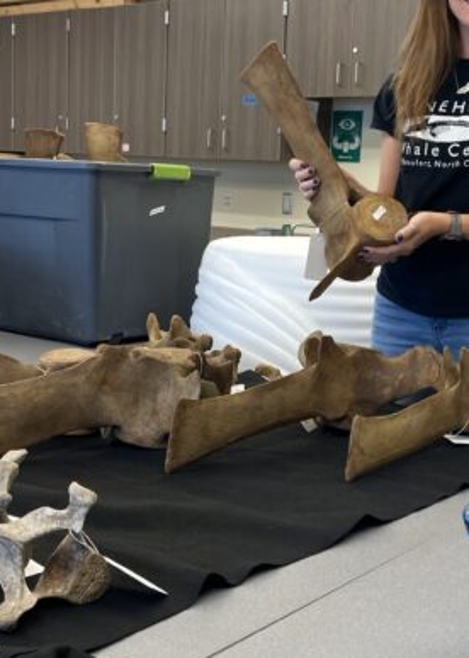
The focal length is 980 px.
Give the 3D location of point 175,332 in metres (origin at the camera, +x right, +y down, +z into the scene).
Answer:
(-0.07, 0.00, 1.25)

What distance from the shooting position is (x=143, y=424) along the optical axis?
108 centimetres

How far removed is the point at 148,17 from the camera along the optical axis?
498cm

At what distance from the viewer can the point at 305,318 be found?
1.99 metres

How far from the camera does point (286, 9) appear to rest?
4.49 m

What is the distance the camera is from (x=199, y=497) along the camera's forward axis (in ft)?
3.15

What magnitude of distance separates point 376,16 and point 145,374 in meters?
3.47

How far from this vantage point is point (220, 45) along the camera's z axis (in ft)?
15.6

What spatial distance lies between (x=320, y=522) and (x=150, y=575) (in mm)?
200

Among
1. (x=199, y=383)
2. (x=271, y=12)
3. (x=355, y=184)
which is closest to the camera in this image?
(x=199, y=383)

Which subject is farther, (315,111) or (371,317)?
(315,111)

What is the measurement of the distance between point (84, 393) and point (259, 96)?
44 centimetres

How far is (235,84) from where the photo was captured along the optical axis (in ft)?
15.5

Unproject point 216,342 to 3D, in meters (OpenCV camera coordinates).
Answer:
(-0.04, 0.03, 2.06)

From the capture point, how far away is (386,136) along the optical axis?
1649mm

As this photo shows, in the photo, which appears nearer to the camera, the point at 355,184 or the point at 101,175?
the point at 355,184

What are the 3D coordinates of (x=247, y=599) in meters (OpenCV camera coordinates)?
(0.01, 0.21, 0.77)

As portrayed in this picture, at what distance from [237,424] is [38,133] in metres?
1.40

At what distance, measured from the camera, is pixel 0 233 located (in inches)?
81.3

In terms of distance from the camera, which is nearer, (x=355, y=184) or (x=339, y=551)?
(x=339, y=551)

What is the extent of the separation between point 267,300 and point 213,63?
303 cm

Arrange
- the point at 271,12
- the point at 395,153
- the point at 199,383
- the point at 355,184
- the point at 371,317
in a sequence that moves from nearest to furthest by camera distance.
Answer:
the point at 199,383, the point at 355,184, the point at 395,153, the point at 371,317, the point at 271,12

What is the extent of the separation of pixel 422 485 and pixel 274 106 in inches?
19.5
